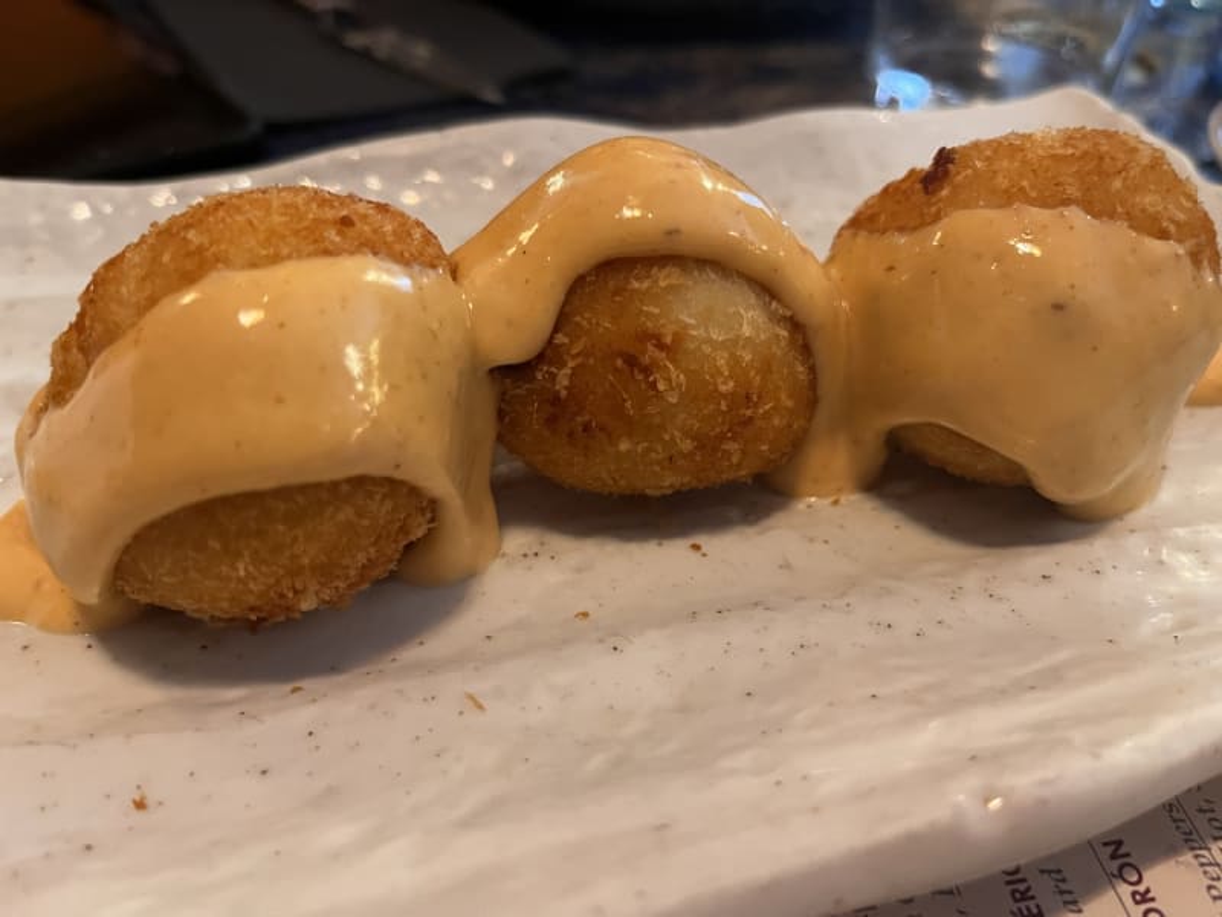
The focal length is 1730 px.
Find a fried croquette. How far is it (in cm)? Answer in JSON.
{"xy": [277, 521], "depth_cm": 18.5}
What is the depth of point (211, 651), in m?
0.19
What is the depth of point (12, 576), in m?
0.20
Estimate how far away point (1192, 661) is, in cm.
18.3
